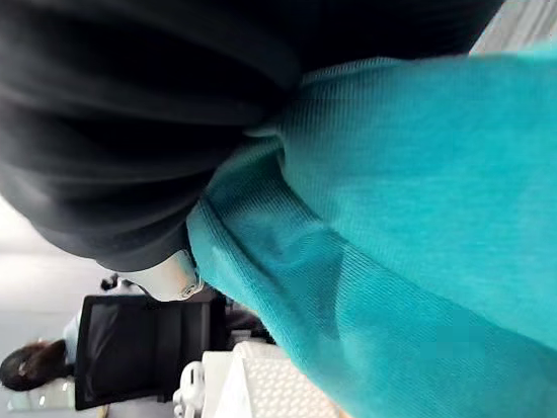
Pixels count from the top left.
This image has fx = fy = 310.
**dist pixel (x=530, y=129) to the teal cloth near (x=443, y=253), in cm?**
3.6

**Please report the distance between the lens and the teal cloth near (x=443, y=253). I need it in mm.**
83

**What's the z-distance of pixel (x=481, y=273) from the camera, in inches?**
3.4

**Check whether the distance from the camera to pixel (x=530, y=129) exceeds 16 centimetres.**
nope

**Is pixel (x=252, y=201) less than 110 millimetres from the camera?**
yep

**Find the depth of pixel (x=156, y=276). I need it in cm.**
9.4

